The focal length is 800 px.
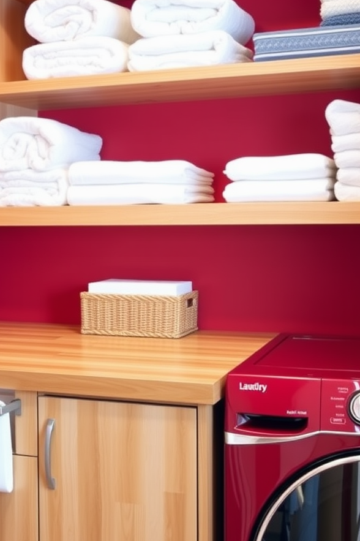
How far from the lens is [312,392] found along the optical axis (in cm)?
167

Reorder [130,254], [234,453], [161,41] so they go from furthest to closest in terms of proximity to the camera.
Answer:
[130,254], [161,41], [234,453]

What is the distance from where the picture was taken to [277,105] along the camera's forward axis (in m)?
2.36

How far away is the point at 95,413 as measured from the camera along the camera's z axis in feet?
5.81

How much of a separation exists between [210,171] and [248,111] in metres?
0.21

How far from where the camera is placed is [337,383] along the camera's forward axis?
167cm

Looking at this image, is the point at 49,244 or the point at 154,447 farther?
the point at 49,244

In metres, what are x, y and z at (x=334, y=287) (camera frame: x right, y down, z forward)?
(0.44, 0.05, 2.32)

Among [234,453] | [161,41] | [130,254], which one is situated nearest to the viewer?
[234,453]

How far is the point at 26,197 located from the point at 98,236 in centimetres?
35

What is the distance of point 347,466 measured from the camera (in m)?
1.66

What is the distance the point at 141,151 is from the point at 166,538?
4.06ft

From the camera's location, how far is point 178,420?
171 centimetres

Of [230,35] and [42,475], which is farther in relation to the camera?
[230,35]

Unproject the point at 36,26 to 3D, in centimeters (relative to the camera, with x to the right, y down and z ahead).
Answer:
(-40, -69, 224)

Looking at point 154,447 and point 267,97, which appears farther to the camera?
point 267,97

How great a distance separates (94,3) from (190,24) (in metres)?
0.28

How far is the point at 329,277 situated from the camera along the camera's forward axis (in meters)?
2.33

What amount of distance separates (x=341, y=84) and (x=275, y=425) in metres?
0.99

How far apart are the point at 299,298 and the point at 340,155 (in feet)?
1.66

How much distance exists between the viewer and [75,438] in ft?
5.86

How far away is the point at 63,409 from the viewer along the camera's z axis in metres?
1.80

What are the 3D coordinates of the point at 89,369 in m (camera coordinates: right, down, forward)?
(-0.21, 0.22, 1.80)
